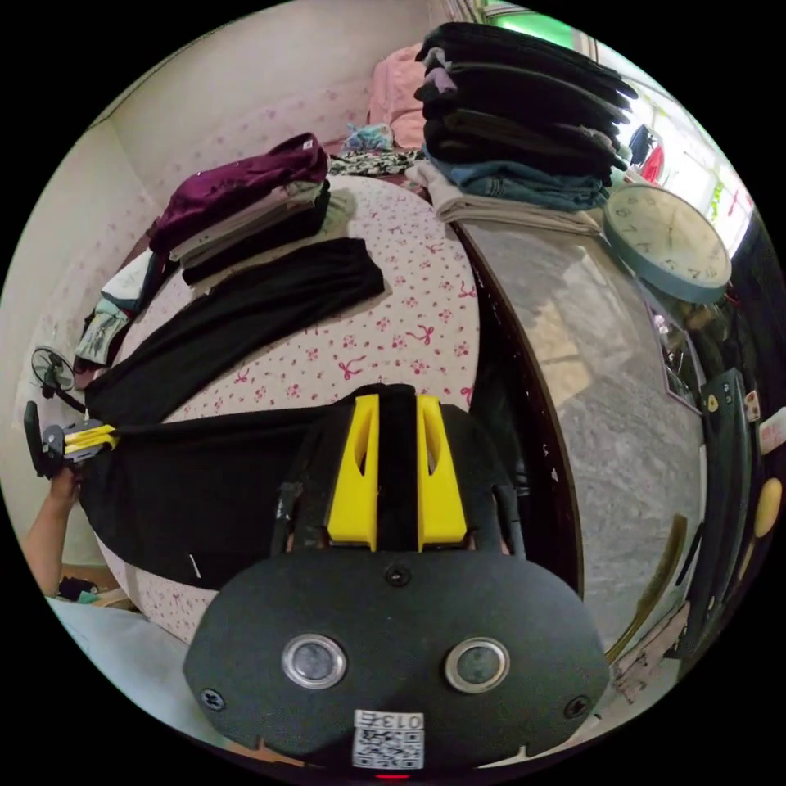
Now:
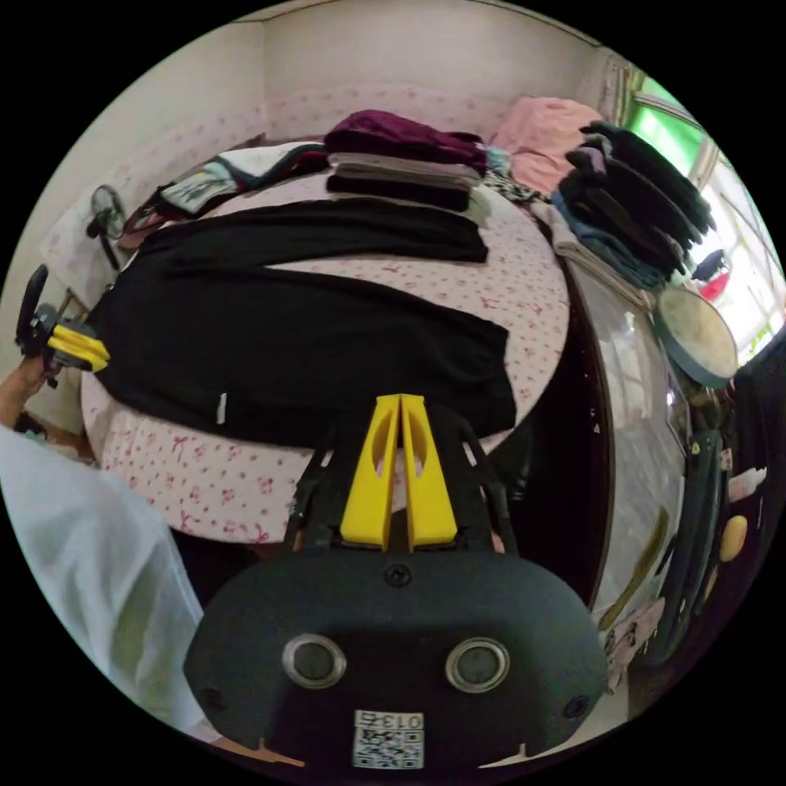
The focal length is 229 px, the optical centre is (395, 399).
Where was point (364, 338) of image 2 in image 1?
[244, 484]
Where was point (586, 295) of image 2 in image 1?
[494, 264]
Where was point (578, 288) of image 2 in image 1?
[483, 260]
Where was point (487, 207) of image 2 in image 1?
[351, 206]
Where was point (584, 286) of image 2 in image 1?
[490, 252]
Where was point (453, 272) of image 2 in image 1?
[308, 343]
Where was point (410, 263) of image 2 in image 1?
[264, 357]
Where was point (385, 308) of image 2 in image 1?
[250, 439]
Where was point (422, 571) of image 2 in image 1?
on the gripper
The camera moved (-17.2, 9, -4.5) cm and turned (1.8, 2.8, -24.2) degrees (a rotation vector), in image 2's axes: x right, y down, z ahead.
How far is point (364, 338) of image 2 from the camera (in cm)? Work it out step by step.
In image 1: (244, 484)
Lens distortion: too large to triangulate
Estimated depth ≈ 25.1 cm
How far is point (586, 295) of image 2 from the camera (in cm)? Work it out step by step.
In image 1: (494, 264)
Lens distortion: too large to triangulate
Estimated depth ≈ 30.2 cm
